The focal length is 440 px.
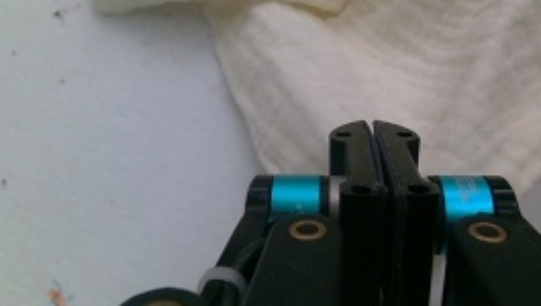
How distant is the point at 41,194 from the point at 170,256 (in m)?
0.055

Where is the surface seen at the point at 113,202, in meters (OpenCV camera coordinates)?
(-0.053, 0.017, 0.160)

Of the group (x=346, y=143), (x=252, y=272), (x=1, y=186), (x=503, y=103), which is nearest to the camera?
(x=252, y=272)

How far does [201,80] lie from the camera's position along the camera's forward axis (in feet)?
0.612

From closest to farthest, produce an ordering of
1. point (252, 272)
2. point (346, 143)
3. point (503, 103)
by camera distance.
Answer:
point (252, 272) → point (346, 143) → point (503, 103)

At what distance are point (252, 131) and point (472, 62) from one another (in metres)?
0.084

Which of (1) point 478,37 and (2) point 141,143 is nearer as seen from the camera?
(1) point 478,37

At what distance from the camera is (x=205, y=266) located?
0.144m

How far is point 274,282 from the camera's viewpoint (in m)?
0.061

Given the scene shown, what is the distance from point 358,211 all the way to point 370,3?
0.424ft

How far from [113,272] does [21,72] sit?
106 millimetres

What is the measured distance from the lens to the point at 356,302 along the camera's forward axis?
81mm

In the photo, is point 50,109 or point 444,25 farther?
point 50,109

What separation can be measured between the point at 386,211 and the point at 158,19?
0.538 feet

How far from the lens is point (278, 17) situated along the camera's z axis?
0.179 metres

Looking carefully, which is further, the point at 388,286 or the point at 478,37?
the point at 478,37

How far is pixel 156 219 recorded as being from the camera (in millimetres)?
155

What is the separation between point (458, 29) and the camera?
0.157 meters

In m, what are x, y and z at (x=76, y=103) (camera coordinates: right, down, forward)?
(-0.077, -0.020, 0.188)

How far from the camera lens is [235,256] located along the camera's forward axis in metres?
0.075

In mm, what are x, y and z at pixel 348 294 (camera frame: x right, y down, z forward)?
(14, 26, 81)

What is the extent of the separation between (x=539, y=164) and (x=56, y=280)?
0.504 feet

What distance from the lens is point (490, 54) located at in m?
0.143
